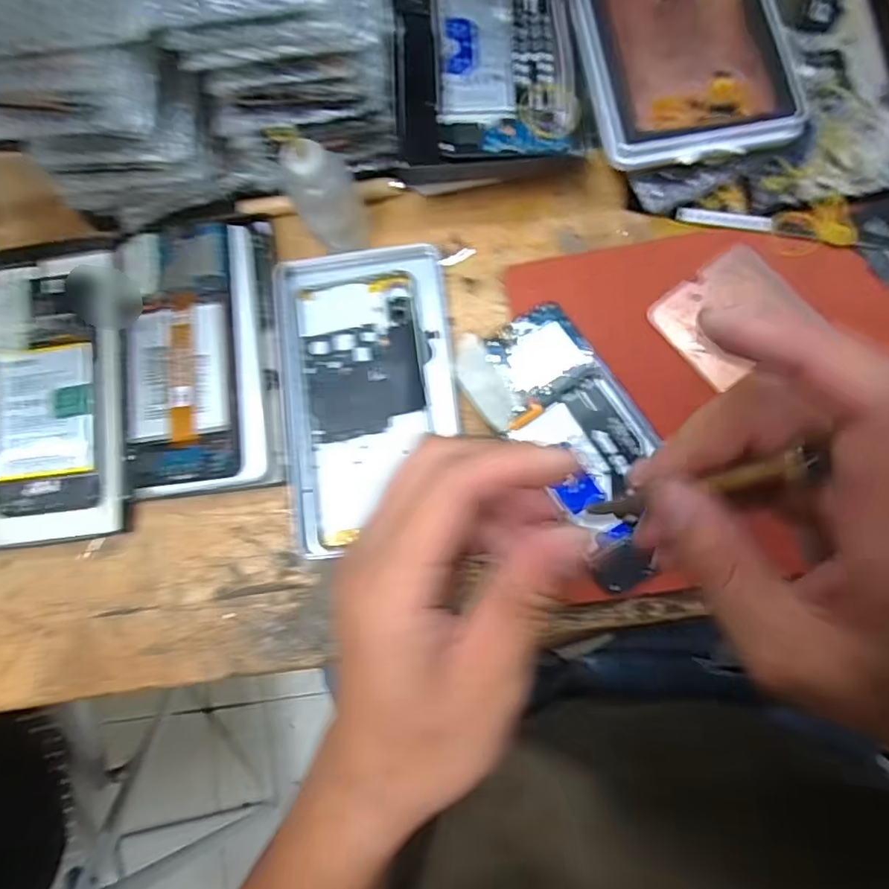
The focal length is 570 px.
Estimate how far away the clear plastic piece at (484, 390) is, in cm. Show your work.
Edge pixels: (457, 340), (509, 428)
Real size: about 5.9 cm
Size in pixels = sqrt((509 - 457)^2 + (428 - 340)^2) = 102 px
Distance = focal length * real size / size in pixels = 570 * 5.9 / 102 = 33.0 cm
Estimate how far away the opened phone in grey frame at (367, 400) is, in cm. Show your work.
Edge pixels: (300, 259), (332, 557)
Real size: about 18.0 cm
Size in pixels = sqrt((332 - 300)^2 + (557 - 259)^2) = 300 px
Distance = focal length * real size / size in pixels = 570 * 18.0 / 300 = 34.2 cm
